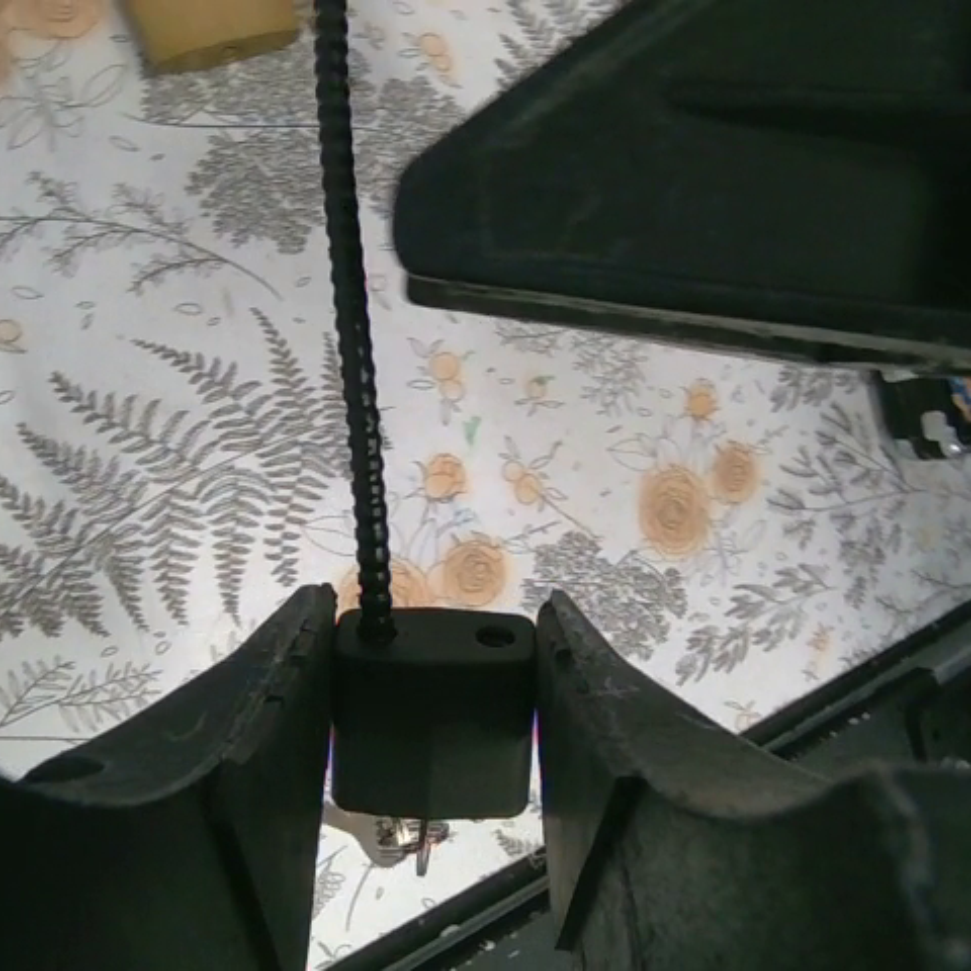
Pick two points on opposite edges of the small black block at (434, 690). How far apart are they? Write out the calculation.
Physical size ≈ 3.2 cm
Endpoints: (432, 818), (436, 610)
Apparent size = √((436 − 432)² + (818 − 610)²) = 208 px
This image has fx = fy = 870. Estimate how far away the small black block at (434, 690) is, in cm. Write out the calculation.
Distance from the camera = focal length × physical size ÷ apparent size = 870 × 3.2 ÷ 208 = 13.4 cm
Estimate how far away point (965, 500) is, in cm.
48.9
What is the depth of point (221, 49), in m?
0.303
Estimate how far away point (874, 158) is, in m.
0.095
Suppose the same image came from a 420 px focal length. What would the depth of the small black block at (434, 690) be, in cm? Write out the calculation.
Distance from the camera = focal length × physical size ÷ apparent size = 420 × 3.2 ÷ 208 = 6.5 cm
